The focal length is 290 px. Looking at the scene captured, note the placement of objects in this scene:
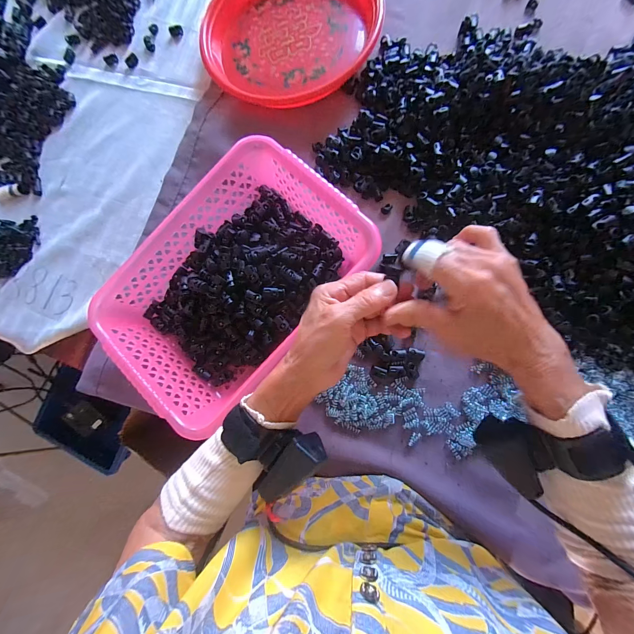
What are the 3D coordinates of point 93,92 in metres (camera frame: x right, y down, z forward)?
(-0.365, -0.365, 0.473)

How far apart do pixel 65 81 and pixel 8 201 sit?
0.218m

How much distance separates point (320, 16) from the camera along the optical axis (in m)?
0.427

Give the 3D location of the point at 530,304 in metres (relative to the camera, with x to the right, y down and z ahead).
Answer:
(0.154, -0.009, 0.209)

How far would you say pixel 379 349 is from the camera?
36.0 cm

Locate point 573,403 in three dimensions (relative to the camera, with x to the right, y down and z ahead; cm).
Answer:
(18.6, 6.3, 21.1)

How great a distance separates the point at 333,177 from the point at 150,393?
0.353m

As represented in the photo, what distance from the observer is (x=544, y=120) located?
1.126 ft

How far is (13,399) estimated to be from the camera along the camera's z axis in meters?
0.708

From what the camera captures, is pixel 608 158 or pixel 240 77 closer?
pixel 608 158

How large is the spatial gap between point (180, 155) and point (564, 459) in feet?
1.856

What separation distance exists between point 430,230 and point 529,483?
0.282 metres

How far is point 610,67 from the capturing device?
321 millimetres

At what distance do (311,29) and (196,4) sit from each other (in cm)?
21.1

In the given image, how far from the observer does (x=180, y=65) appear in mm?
463

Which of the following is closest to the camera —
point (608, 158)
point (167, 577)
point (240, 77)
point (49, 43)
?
point (167, 577)

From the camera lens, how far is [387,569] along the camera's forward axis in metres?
0.247

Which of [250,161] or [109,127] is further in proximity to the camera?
[109,127]

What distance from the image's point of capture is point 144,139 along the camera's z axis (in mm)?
450

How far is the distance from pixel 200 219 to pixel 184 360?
0.622 feet

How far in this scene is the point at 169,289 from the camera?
39.5 cm

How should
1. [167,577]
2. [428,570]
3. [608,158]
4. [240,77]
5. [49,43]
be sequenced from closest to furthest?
[167,577] < [428,570] < [608,158] < [240,77] < [49,43]

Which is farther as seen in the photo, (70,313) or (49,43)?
(49,43)
